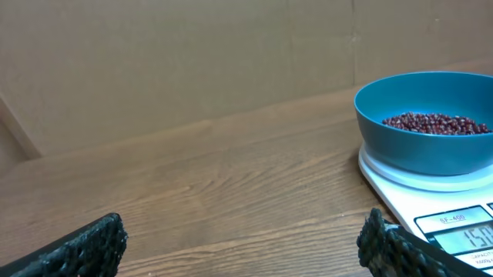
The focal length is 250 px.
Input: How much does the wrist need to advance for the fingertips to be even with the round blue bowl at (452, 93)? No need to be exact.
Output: around 25 cm
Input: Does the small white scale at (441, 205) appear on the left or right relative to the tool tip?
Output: right
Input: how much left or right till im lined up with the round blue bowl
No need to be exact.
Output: right by 27 cm
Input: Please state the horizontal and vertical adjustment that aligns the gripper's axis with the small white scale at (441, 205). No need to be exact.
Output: right by 20 cm; down by 10 cm
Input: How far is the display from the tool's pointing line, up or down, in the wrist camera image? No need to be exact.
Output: down by 11 cm
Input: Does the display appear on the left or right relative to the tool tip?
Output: right
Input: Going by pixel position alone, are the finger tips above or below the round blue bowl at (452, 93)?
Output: below
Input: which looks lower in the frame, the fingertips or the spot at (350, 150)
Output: the fingertips
